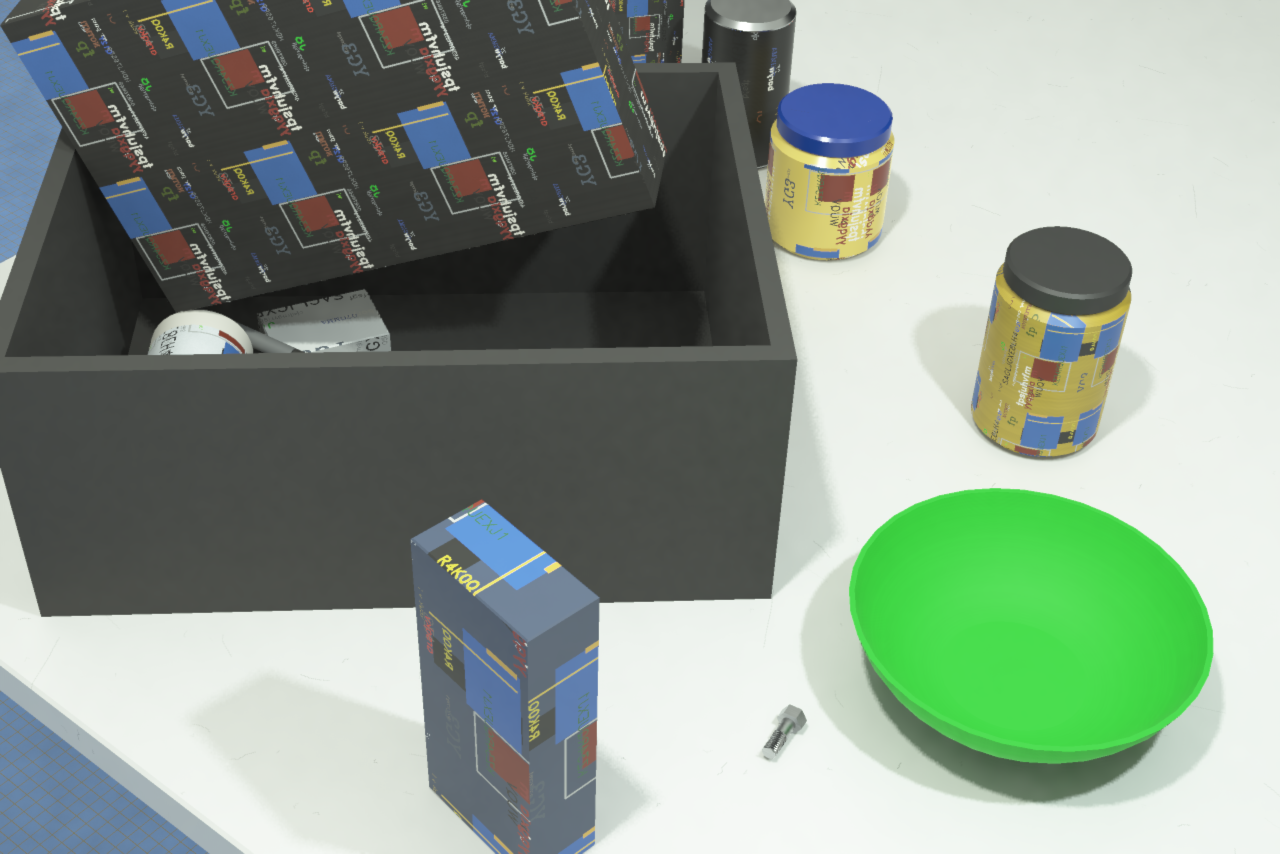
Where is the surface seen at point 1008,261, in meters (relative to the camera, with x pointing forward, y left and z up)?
(1.035, -0.215, 0.097)

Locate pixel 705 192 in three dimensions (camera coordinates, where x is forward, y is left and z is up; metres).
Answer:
(1.156, -0.043, 0.153)

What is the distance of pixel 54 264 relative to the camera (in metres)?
0.96

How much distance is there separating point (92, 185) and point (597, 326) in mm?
330

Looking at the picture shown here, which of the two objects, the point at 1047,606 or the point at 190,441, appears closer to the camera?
the point at 190,441

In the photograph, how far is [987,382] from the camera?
1.08m

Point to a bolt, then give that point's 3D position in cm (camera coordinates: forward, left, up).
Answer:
(786,726), at (90.8, -7.5, -15.3)

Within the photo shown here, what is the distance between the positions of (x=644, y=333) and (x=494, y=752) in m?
0.43

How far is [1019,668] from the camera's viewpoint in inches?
37.46

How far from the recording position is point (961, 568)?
98.7 cm

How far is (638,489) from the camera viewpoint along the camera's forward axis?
3.056 ft

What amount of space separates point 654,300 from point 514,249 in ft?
0.33

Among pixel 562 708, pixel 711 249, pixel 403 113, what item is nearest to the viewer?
pixel 562 708

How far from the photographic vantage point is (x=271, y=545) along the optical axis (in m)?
0.94

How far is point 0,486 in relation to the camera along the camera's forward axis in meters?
1.04

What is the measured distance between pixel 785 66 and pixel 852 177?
0.440 feet

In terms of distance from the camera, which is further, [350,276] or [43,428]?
[350,276]

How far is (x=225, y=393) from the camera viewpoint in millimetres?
873
